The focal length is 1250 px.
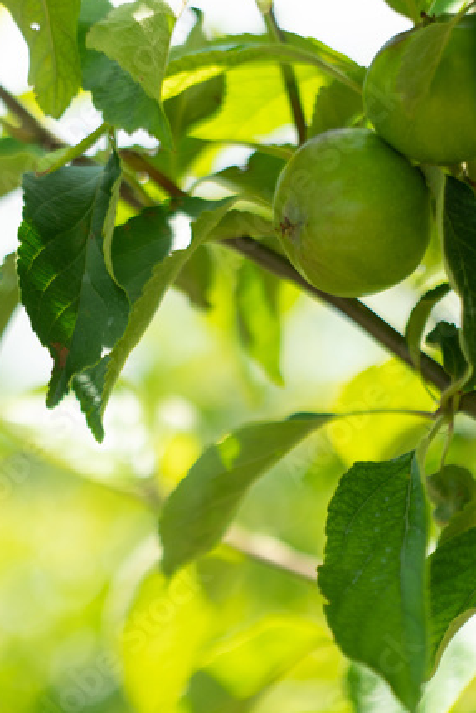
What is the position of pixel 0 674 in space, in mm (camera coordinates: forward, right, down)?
(2219, -429, 575)

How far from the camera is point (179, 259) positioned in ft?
1.35

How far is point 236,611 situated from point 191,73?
448 millimetres

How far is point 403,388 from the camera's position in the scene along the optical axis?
2.06 feet

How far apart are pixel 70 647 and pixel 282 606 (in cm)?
158

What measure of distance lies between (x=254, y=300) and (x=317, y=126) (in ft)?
0.51

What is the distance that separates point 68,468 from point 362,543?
1.49 feet

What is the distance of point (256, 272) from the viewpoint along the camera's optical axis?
645mm

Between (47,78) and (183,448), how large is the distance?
1.50 ft

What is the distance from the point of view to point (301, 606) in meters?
0.83

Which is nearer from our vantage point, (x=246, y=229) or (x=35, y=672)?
(x=246, y=229)

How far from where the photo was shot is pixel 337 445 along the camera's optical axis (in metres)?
0.68

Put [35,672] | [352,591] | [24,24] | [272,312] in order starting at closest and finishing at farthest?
[352,591] < [24,24] < [272,312] < [35,672]

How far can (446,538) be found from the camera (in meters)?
0.45

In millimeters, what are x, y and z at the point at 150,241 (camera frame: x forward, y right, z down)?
(440, -31, -40)

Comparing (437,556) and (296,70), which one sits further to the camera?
(296,70)

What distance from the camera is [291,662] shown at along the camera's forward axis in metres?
0.75

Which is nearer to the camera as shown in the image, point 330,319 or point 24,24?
point 24,24

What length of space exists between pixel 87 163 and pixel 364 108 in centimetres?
11

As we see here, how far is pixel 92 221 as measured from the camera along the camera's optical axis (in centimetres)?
41

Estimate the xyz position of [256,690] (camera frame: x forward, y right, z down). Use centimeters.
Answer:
(73, 1, 20)

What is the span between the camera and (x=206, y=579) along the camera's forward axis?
0.77m

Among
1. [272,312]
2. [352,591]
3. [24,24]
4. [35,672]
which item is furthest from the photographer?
[35,672]
